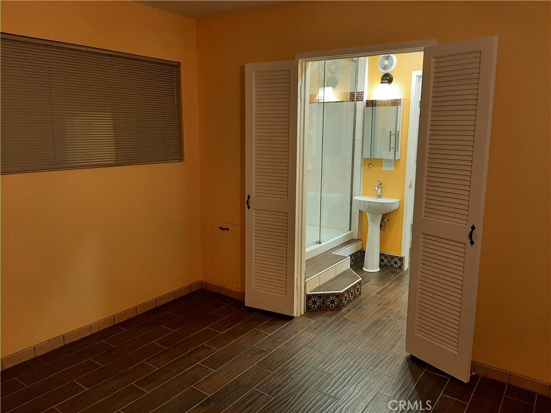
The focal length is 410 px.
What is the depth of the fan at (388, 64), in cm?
439.4
